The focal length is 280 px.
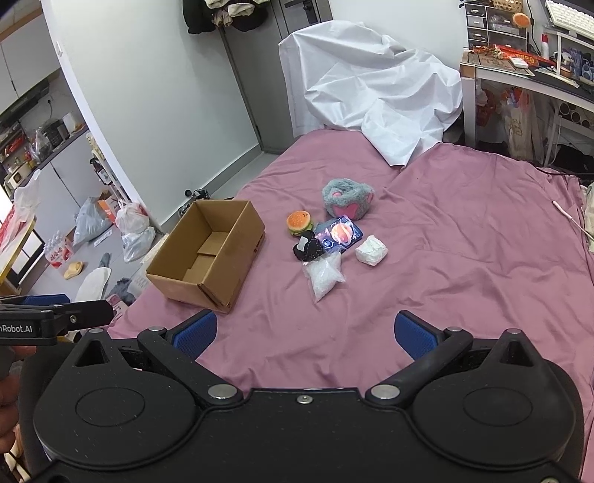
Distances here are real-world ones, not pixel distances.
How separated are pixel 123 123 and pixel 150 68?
0.33 metres

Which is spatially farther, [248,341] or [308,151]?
[308,151]

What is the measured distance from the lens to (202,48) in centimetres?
123.2

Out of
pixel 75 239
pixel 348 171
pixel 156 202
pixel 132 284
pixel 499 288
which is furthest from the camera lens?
pixel 75 239

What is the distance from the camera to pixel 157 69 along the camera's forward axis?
109.1 centimetres

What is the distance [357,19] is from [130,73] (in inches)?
43.47

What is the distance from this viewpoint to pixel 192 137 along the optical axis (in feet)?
4.70

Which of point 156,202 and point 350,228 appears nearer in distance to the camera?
point 350,228

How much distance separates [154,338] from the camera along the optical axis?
3.09 inches

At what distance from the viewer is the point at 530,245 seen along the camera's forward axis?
372 millimetres

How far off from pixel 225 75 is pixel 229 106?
0.681ft

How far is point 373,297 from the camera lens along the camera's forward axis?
388 millimetres

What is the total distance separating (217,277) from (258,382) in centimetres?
17.4

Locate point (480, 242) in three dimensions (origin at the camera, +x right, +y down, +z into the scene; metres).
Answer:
(0.298, -0.003, 0.401)

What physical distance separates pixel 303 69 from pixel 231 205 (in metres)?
0.57

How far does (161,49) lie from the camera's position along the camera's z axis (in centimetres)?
104.9

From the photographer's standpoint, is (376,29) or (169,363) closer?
(169,363)

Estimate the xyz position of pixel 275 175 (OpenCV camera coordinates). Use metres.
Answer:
(-0.075, -0.180, 0.714)

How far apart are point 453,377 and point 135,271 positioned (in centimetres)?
157.5

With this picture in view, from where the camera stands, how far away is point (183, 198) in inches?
59.62

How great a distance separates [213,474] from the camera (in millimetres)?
32

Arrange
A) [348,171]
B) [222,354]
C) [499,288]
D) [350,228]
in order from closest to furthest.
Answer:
[499,288], [222,354], [350,228], [348,171]

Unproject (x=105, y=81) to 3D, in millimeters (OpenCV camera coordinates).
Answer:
(-952, -782, 901)
